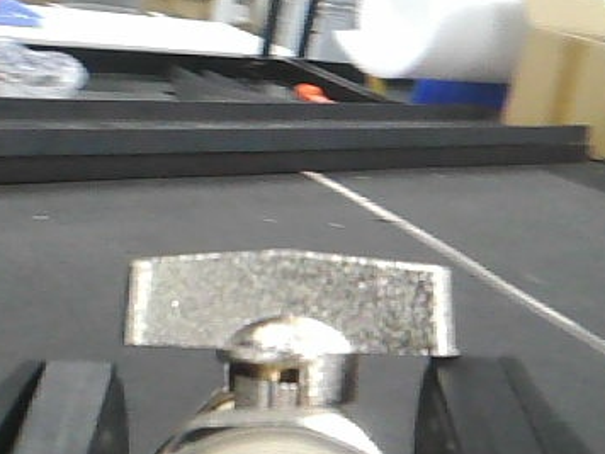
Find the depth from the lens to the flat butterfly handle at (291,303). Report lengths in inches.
4.7 inches

